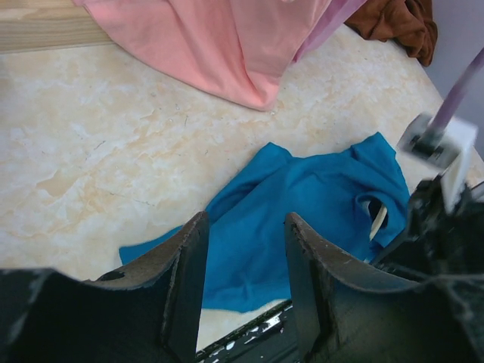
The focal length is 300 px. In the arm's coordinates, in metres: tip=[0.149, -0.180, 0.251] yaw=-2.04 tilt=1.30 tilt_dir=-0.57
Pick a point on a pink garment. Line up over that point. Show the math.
Pink garment: pixel (231, 48)
Spot straight below the gripper: (186, 272)
Offset right in the image ≈ 0.033 m
Offset up in the image ≈ 0.320 m
Image right, in the arm's axes = (cos(yaw), sin(yaw)) = (cos(-2.04), sin(-2.04)) = (-0.452, -0.892)
Image up, in the arm's axes = (-sin(yaw), cos(yaw)) = (0.892, -0.452)
Move = offset right × image right + offset up × image up = 0.033 × (-0.452, -0.892) + 0.320 × (0.892, -0.452) = (0.271, -0.174) m
New position = tip + move = (0.149, -0.180) + (0.271, -0.174) = (0.420, -0.354) m
Distance to move = √(0.271² + (-0.174)²) = 0.322 m
Lined up before moving (within 0.02 m)? 0.322 ≥ 0.02, so no
